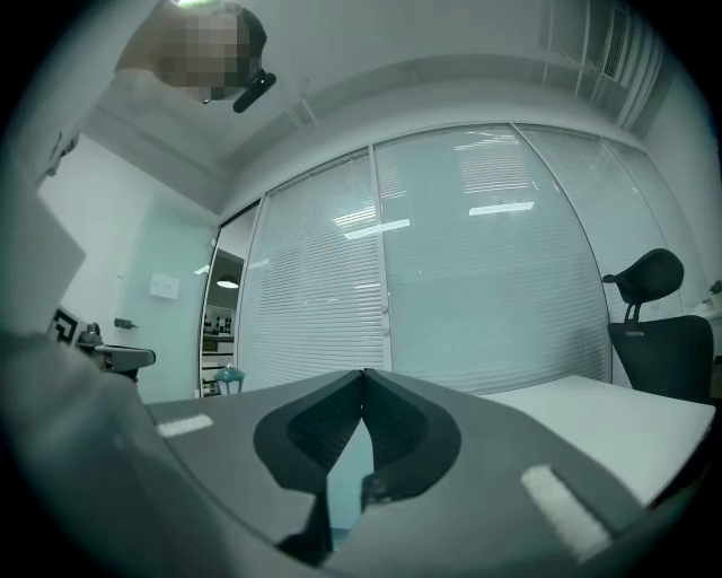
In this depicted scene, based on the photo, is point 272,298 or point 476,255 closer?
point 476,255

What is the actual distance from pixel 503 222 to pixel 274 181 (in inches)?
70.04

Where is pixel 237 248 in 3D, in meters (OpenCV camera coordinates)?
(-1.771, -0.530, 2.052)

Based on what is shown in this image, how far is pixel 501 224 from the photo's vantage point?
0.617 meters

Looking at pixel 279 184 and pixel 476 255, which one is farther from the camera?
pixel 279 184

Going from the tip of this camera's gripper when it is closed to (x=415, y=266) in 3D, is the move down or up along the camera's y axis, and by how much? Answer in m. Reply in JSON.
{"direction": "up", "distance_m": 0.140}

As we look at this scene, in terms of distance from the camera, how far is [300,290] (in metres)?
0.941

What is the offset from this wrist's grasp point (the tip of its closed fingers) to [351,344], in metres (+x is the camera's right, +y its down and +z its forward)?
(-0.048, 0.214, 0.650)

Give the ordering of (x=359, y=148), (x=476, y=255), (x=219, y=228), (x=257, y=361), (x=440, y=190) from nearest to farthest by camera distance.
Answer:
(x=476, y=255), (x=440, y=190), (x=257, y=361), (x=359, y=148), (x=219, y=228)

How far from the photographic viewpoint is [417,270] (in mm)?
722

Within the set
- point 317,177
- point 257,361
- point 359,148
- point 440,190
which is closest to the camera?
point 440,190

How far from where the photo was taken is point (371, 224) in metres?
0.869

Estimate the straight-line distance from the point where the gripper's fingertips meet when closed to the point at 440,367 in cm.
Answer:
64.3

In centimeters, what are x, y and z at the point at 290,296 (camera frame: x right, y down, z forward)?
(-43.0, 5.7, 95.8)

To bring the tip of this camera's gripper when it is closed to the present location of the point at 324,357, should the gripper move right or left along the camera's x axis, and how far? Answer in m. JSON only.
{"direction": "left", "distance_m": 0.184}

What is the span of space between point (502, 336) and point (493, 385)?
0.631 feet

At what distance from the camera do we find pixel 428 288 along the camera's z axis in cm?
69.0

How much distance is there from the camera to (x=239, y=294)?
3.720ft

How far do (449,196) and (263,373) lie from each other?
4.702ft

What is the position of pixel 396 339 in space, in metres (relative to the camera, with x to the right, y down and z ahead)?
(0.138, 0.221, 0.691)

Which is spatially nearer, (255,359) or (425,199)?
(425,199)

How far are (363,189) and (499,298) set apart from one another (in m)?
0.921

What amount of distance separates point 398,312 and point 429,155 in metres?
0.938

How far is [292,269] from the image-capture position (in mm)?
1007

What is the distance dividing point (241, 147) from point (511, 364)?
10.556 feet

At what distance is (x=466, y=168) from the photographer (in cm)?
73.2

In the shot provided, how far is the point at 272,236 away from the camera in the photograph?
1.170m
